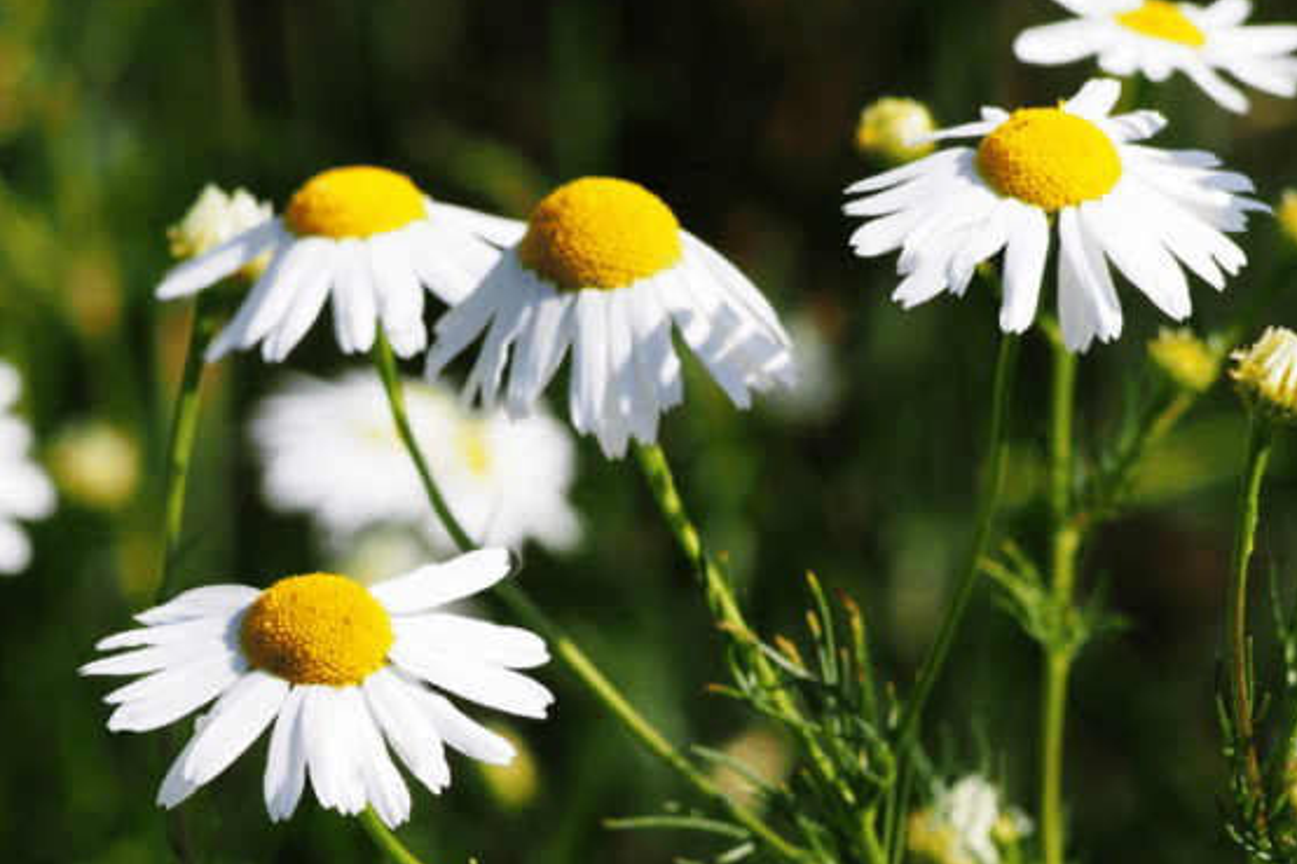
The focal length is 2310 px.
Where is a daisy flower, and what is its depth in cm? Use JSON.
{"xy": [326, 684], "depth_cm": 15.4}
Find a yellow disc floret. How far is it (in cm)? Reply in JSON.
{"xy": [600, 235], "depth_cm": 16.4}
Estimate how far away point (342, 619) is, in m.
0.15
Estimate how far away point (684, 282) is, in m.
0.17
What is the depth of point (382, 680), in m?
0.16
